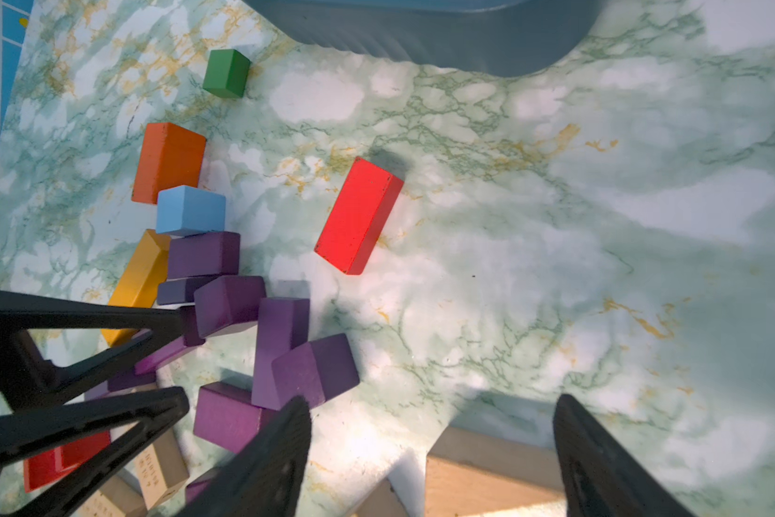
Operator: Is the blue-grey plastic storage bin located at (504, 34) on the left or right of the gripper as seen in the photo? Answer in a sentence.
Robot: Relative to my fingers, the blue-grey plastic storage bin located at (504, 34) is on my right.
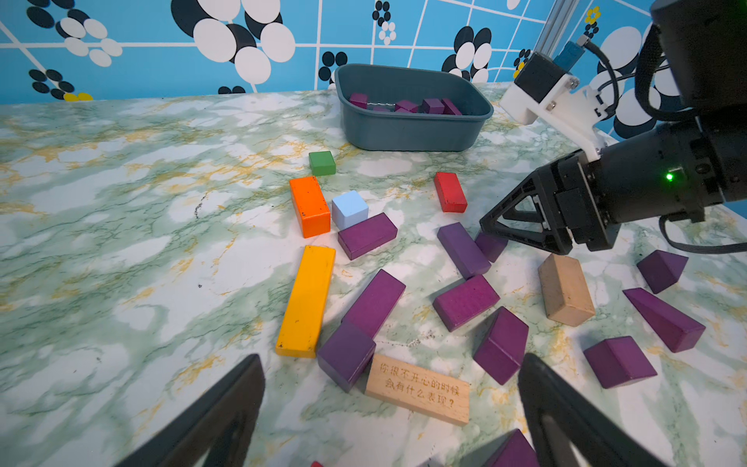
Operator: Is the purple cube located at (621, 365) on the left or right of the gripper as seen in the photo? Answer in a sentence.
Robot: Relative to my fingers, the purple cube located at (621, 365) is on my right.
